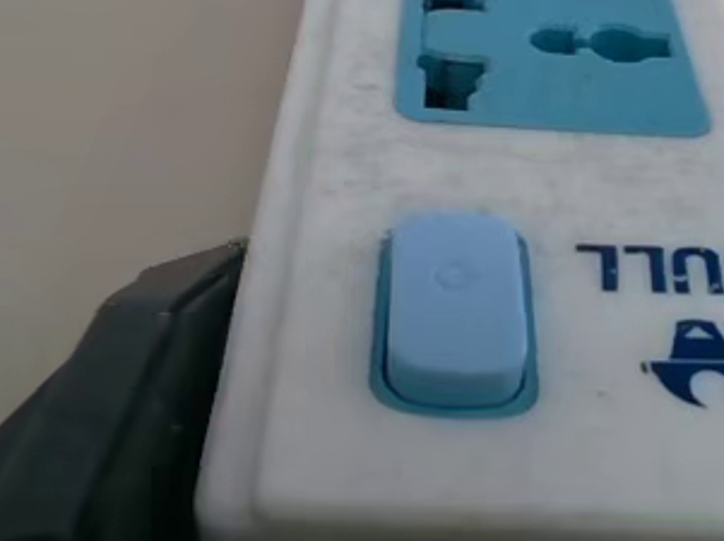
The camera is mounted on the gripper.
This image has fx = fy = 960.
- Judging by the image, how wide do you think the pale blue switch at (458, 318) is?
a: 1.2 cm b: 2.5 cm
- a: 1.2 cm
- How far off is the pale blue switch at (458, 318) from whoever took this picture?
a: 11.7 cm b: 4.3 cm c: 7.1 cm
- c: 7.1 cm
